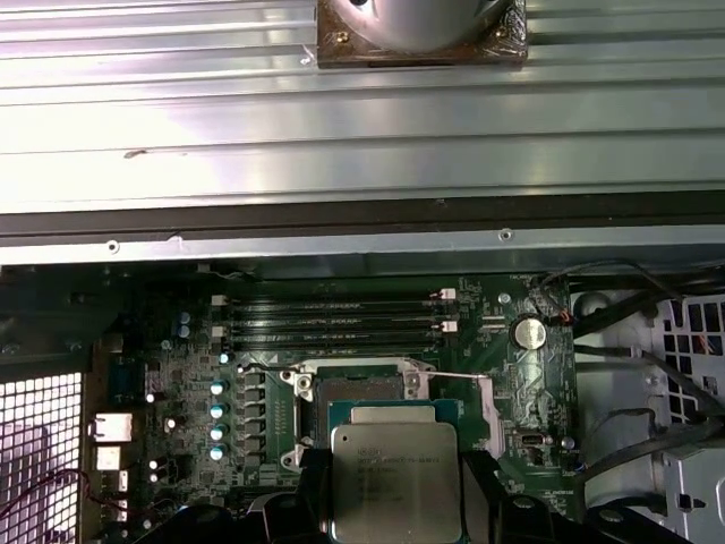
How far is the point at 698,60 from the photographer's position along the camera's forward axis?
341mm

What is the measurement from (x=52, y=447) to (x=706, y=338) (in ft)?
1.226

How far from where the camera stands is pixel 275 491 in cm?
28.8

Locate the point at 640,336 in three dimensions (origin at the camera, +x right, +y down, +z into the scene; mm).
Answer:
(194, 40, 310)

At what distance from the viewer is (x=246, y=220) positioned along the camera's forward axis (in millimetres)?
156

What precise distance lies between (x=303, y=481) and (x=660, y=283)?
0.855 feet

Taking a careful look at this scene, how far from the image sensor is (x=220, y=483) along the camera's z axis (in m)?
0.291

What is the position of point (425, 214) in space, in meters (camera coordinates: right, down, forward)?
(0.022, -0.022, 0.155)

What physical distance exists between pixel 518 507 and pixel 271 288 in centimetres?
22.9

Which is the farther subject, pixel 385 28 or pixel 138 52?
pixel 138 52

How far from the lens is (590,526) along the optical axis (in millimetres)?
97

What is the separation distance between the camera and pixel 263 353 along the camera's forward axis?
0.299 meters

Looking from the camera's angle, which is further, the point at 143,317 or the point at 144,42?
the point at 144,42

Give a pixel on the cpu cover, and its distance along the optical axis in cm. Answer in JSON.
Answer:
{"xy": [495, 411], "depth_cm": 28.6}

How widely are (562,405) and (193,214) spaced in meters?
0.255

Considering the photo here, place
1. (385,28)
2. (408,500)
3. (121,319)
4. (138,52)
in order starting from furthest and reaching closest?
1. (138,52)
2. (385,28)
3. (121,319)
4. (408,500)

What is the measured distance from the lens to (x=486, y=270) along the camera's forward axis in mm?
288

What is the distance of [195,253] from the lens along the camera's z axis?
157 mm

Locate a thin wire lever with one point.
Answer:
[453, 375]
